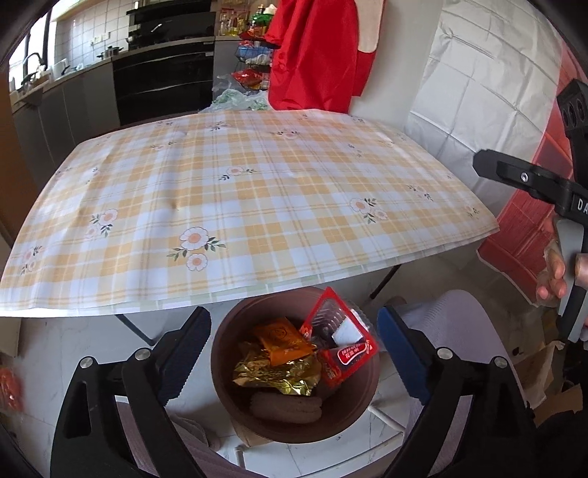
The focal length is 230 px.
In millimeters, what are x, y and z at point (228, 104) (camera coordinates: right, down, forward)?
(-356, -778, 1054)

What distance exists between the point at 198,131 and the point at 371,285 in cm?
78.5

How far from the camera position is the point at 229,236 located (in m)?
0.28

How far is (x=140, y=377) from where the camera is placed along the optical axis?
5.3 cm

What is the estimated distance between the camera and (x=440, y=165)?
595 mm

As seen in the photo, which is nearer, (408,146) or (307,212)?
(307,212)

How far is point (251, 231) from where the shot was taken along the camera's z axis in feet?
0.96

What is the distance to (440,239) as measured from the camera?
0.35m

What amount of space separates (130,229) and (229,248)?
15.7cm

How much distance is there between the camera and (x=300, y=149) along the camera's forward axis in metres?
0.47

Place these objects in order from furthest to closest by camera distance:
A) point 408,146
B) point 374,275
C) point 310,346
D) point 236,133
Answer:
point 374,275 > point 408,146 > point 236,133 > point 310,346

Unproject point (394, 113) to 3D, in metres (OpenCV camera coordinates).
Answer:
(0.415, -0.534, 0.743)

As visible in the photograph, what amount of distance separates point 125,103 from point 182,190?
1916 mm

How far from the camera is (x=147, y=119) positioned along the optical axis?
147.3 centimetres

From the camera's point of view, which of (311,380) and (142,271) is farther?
(311,380)

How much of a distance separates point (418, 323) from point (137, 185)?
1.884ft

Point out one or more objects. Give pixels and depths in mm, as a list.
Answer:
- bin (228, 397): 247 mm

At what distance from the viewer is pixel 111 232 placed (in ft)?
0.83
